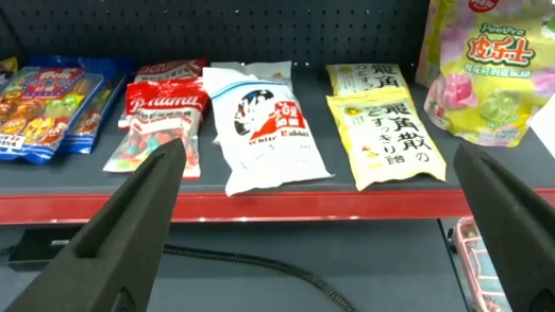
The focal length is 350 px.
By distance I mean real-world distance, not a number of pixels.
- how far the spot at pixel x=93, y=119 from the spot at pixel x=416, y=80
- Best guess: 46.2 cm.
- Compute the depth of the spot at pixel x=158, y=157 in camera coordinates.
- Maybe 11.6 cm.
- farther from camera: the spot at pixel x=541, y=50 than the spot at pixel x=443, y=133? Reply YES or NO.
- NO
